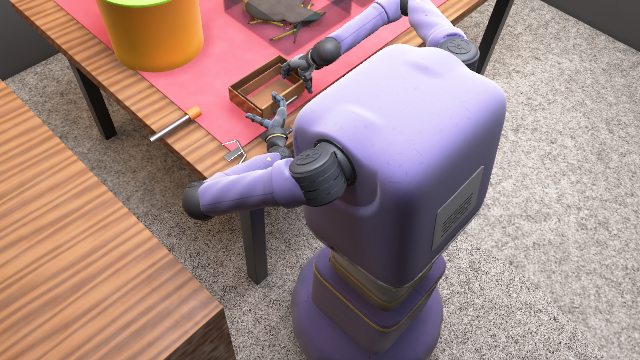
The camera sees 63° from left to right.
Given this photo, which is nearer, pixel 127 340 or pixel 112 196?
pixel 127 340

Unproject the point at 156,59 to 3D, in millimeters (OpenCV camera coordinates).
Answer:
(-528, -389, 1698)

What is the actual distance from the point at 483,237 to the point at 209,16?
147.0cm

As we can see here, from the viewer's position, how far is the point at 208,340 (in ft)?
4.566

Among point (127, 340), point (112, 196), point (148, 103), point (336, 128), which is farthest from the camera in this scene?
point (148, 103)

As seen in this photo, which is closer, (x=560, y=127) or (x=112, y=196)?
(x=112, y=196)

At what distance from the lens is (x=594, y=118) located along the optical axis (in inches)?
109.88

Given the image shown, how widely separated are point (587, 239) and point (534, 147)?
1.758 feet

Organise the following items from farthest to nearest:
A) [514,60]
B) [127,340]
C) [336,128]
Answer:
[514,60] > [127,340] > [336,128]

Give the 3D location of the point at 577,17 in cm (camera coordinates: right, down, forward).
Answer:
(160.3, -101.1, 327.3)

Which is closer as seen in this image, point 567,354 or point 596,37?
point 567,354

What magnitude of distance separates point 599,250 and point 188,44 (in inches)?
75.70

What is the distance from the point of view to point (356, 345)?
1816 mm

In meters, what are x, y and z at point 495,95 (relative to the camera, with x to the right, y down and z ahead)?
(0.386, -0.186, 1.157)

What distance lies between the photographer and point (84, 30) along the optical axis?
1.858 meters

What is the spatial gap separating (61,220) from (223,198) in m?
0.577

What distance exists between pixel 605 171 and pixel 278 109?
181.2 cm

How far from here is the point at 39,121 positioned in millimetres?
1646

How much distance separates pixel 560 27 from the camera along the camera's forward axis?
3227 millimetres

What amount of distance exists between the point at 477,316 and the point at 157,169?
5.074 ft

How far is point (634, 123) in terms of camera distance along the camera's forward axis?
2.786 meters

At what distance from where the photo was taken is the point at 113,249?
1405 millimetres

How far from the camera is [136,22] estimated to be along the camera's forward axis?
1573mm
